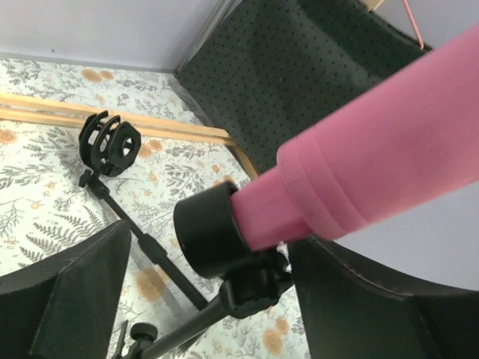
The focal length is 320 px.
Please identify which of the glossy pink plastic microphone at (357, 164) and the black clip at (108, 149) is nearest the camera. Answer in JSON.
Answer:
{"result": "glossy pink plastic microphone"}
